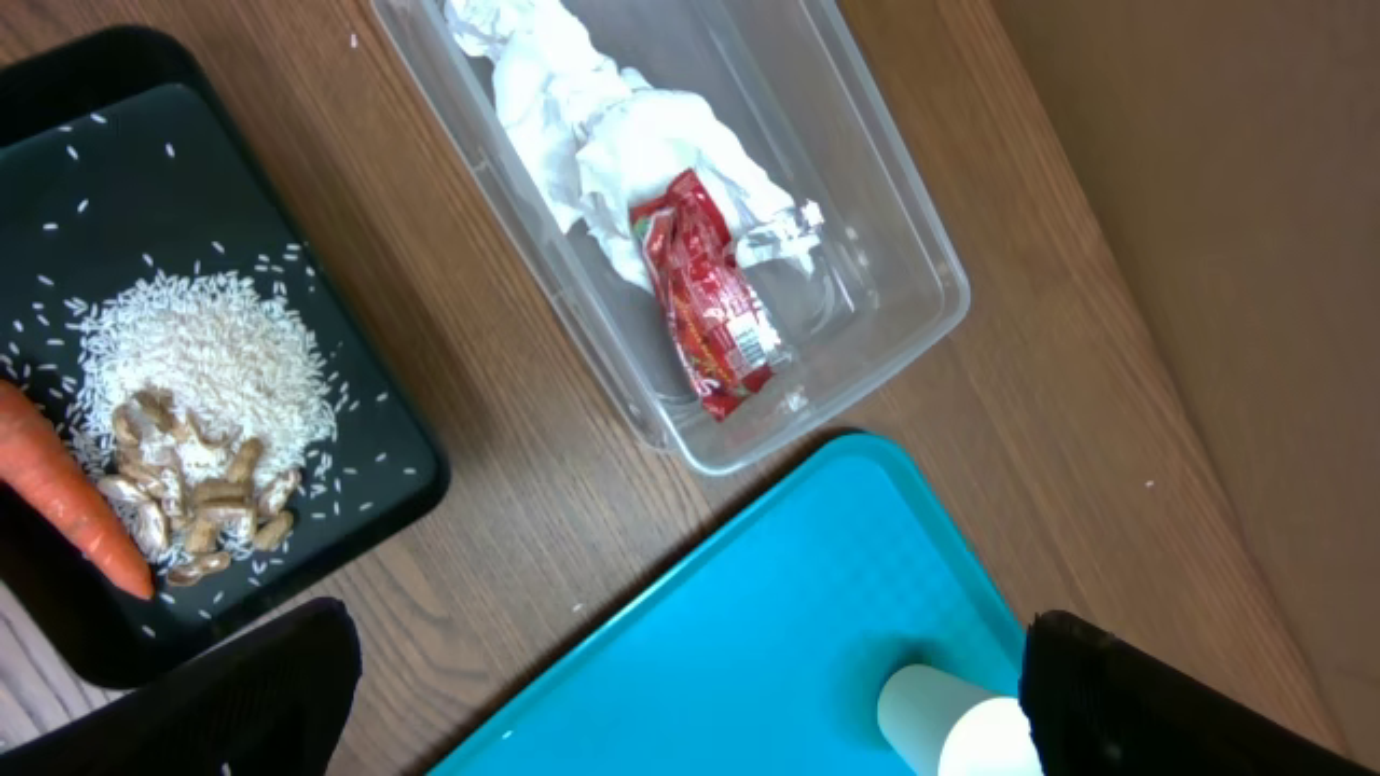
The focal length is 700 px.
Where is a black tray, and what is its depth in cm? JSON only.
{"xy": [184, 197], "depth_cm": 35.8}
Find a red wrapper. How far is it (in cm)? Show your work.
Position in the image: (725, 337)
Edges: (660, 200), (750, 393)
Apparent size = √((750 - 660)² + (393 - 200)²) = 213 px
Real size ≈ 12.2 cm
Distance from the camera = focal length · real size / apparent size = 700 · 12.2 / 213 = 40.1 cm
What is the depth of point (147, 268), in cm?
35.3
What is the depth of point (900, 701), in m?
0.446
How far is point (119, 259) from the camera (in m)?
0.350
